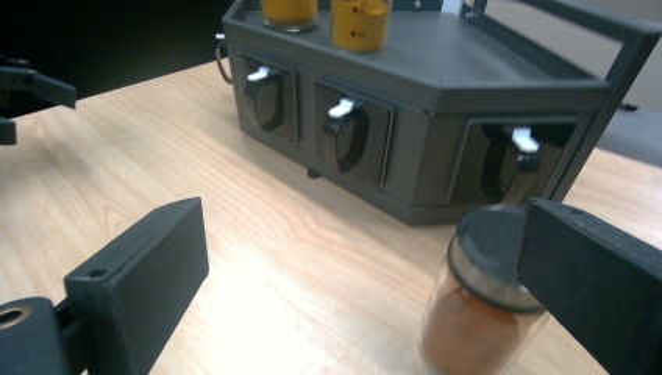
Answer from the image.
From where this photo was taken, how far away is the point at (606, 333) (centimeters)? ~7.0 cm
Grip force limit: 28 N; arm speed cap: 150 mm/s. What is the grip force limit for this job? 28 N
Say which is more distant from the camera: the dark-lidded jar at (481, 300) or the white-tipped lever at (341, 108). The white-tipped lever
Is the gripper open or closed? It's open.
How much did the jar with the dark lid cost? I can't tell the jar's price from the photo.
Tell me if the point at (419, 150) is nearer to the camera than 10 cm. Write 1 for yes and 0 for no. 0
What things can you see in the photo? I can see a dark grey rack with white-tipped black handles, two containers with orange-yellow contents on top of it, a dark-lidded jar, a light wood-look table and black gripper fingers.
